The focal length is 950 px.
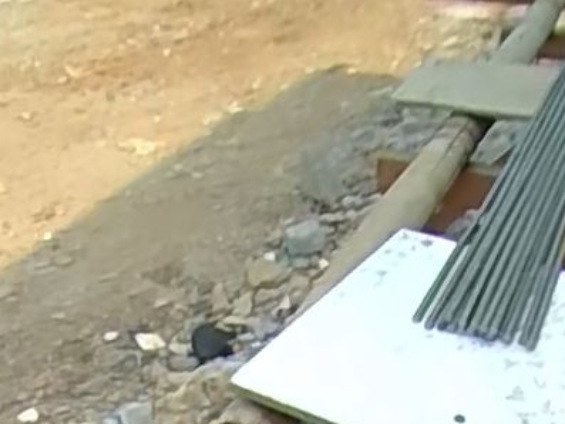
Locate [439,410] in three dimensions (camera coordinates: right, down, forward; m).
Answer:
(0.109, 0.139, 0.652)

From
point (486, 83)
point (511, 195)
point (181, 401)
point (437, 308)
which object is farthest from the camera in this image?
point (181, 401)

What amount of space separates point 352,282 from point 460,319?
0.357 ft

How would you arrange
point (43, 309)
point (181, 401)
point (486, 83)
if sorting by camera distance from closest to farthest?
point (486, 83), point (181, 401), point (43, 309)

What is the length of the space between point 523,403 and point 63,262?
7.224ft

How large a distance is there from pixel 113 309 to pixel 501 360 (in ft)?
6.533

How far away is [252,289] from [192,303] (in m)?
0.176

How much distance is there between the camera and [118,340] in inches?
96.31

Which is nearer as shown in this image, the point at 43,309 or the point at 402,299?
the point at 402,299

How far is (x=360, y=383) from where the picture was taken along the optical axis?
2.293ft

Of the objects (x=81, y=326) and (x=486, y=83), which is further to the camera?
(x=81, y=326)

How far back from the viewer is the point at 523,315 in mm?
764

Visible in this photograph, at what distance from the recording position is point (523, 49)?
5.325 ft

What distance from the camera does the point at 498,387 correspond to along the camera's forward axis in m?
0.677

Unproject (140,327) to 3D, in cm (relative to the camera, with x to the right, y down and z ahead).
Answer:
(-37.3, 30.5, 251.1)

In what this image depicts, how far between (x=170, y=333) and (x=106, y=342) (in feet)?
0.564

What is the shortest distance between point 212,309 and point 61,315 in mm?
410

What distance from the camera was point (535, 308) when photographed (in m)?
0.775

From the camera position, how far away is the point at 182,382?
7.701 ft

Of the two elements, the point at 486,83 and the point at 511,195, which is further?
the point at 486,83

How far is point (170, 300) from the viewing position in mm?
2701

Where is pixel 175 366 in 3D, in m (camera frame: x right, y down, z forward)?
(-0.270, 0.392, 2.418)

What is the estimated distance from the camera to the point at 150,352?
7.995ft
